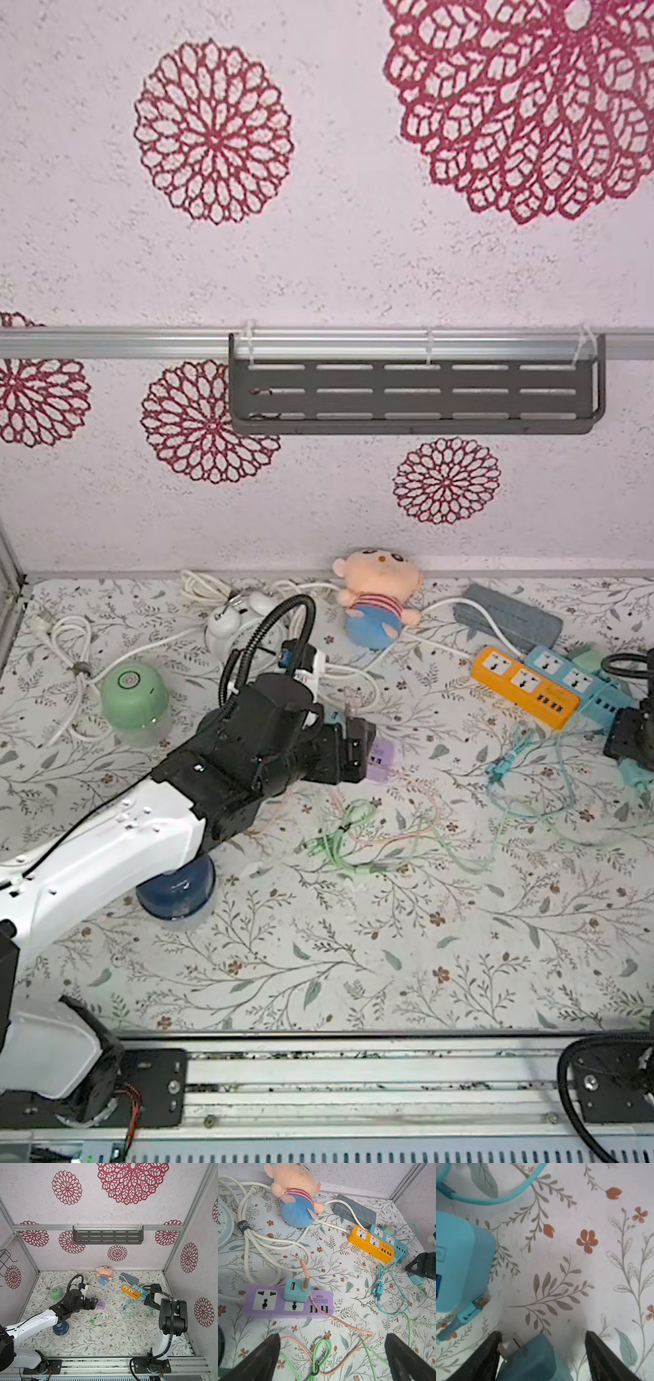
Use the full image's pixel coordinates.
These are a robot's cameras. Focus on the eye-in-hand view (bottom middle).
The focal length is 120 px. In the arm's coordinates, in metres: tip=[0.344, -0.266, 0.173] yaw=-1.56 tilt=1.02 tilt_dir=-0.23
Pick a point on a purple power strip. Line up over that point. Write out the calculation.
Purple power strip: pixel (286, 1302)
Spot straight below the gripper: (304, 1341)
Offset right in the image: about -0.042 m
Offset up in the image: about 0.058 m
Image right, in the arm's axes = (cos(yaw), sin(yaw)) = (cos(-1.56), sin(-1.56)) = (0.011, -1.000)
Image up, in the arm's axes = (-sin(yaw), cos(yaw)) = (1.000, 0.011)
Move = offset right * image right + offset up * image up = -0.042 * (0.011, -1.000) + 0.058 * (1.000, 0.011) = (0.058, 0.043) m
Goal = tip + move = (0.344, -0.266) + (0.058, 0.043) = (0.402, -0.223) m
Distance to move = sqrt(0.058^2 + 0.043^2) = 0.072 m
Already lined up (within 0.02 m)? 0.072 >= 0.02, so no
